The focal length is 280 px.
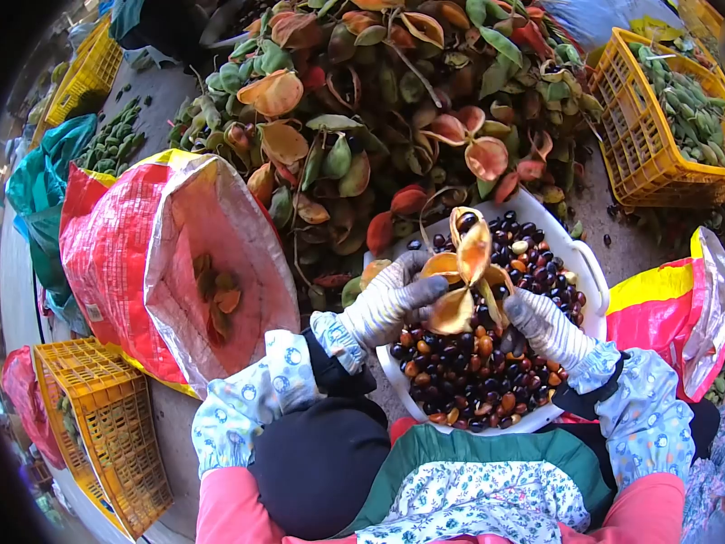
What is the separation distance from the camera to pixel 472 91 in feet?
1.342

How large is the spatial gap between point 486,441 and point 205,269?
1.949 ft

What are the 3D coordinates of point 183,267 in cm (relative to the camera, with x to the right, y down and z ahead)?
(-31.4, -0.9, 41.5)

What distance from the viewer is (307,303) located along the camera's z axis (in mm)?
539

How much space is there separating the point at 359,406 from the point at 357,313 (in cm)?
12.4

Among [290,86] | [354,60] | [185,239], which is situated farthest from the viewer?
[185,239]

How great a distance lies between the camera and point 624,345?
12.59 inches

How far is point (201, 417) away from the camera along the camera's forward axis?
0.785ft

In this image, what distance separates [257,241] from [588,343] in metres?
0.479

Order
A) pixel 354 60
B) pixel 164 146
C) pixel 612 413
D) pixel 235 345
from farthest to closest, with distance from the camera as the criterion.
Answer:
pixel 164 146 > pixel 235 345 > pixel 354 60 > pixel 612 413

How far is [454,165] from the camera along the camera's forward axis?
0.496 meters

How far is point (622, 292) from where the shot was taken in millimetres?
417

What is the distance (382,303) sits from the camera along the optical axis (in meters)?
0.270

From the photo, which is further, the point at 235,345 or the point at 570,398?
the point at 235,345

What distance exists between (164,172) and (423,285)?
1.792 feet

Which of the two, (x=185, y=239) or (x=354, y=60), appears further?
(x=185, y=239)

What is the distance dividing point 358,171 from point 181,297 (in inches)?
13.86

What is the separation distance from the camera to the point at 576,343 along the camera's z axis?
8.93 inches

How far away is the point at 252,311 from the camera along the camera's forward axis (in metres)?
0.530

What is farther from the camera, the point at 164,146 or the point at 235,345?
the point at 164,146

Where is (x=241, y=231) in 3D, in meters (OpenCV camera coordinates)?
(-0.193, -0.063, 0.410)

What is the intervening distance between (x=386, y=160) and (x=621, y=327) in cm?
56.4

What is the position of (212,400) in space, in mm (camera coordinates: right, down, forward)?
(-163, 133, 242)
